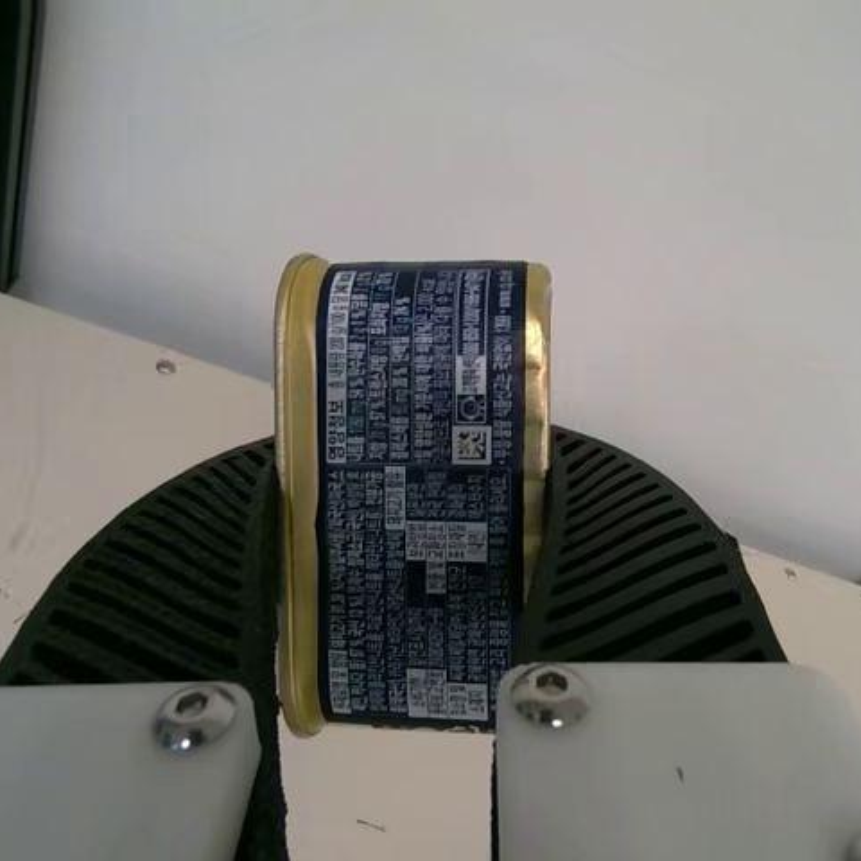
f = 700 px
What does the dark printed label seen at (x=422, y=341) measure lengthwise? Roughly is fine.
8 centimeters

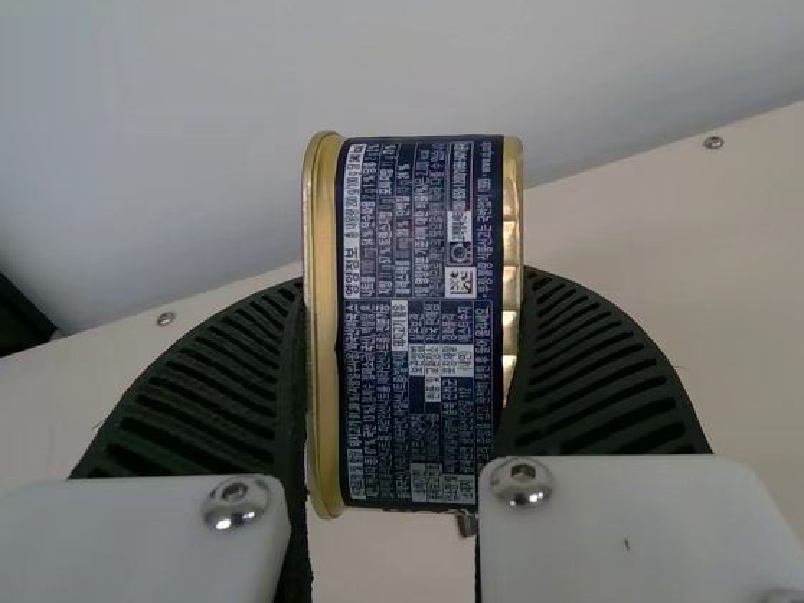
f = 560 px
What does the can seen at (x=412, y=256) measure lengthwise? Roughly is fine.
8 centimeters

